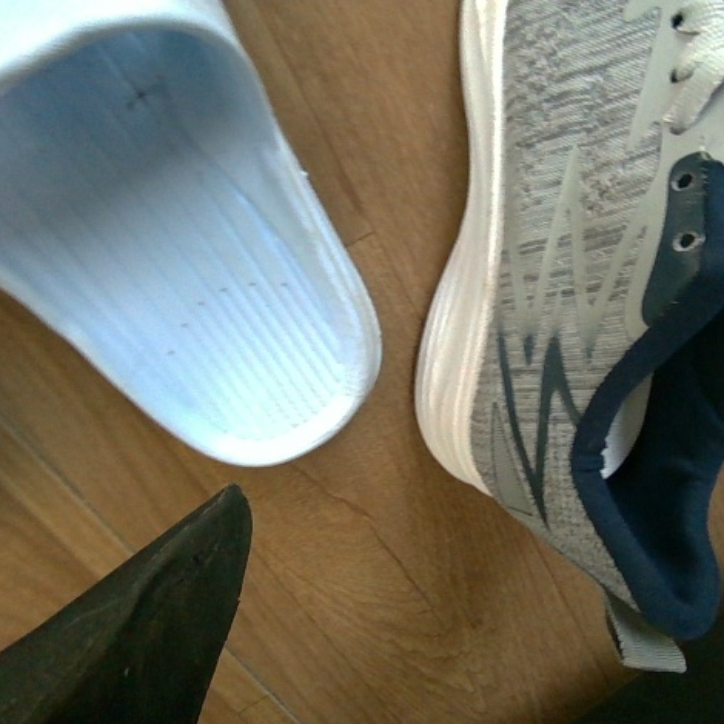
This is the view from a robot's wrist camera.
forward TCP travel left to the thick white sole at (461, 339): 0.105 m
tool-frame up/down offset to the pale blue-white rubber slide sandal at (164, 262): 0.008 m up
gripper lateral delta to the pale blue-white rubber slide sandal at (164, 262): 0.091 m left
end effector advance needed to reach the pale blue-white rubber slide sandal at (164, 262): 0.098 m
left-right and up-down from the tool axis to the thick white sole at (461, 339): 0.001 m left; 0.022 m down
